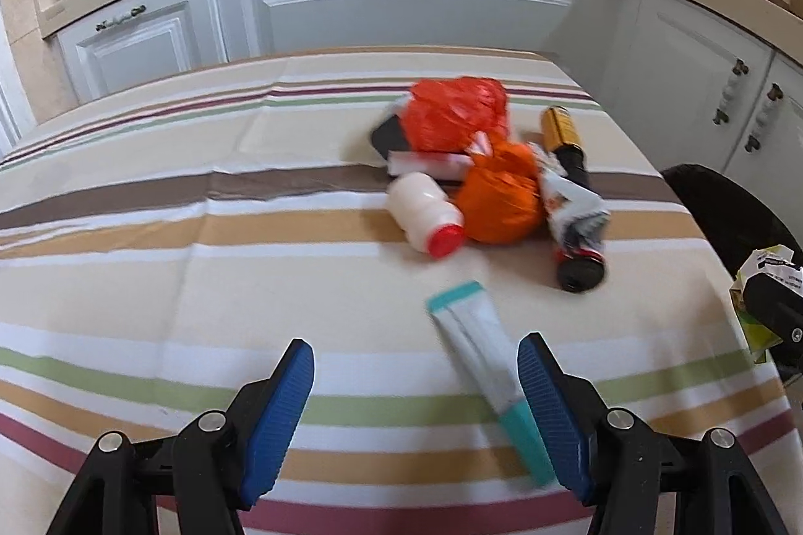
the white bottle at (x=417, y=204) width: 2.4cm
physical length of the white bottle at (x=417, y=204): 4.3cm
